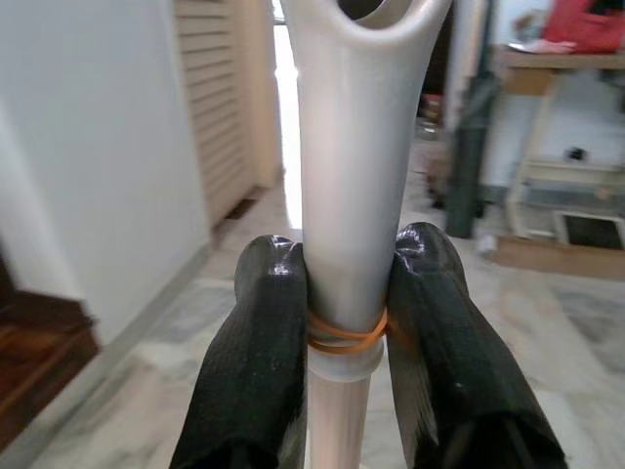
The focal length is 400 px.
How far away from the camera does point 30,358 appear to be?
866 mm

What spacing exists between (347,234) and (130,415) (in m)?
1.064

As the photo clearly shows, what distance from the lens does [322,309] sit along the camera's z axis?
0.278ft

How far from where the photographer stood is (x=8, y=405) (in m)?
0.788

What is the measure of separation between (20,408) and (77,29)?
0.800 metres

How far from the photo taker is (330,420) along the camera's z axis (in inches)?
4.57

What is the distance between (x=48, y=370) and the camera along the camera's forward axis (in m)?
0.860

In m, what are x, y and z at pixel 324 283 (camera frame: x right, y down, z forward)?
(0.002, 0.010, 0.081)

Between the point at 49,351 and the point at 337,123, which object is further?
the point at 49,351

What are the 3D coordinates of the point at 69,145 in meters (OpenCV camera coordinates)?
(-0.545, -0.194, 0.871)

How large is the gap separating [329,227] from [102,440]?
3.455 ft

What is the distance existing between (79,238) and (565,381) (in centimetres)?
123.7

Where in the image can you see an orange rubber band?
(343, 334)

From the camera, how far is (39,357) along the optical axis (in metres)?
0.871

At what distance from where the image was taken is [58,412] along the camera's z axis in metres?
0.892

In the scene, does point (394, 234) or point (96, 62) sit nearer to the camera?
point (394, 234)

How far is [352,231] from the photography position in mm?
76

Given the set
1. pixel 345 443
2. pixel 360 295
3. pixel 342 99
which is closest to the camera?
pixel 342 99
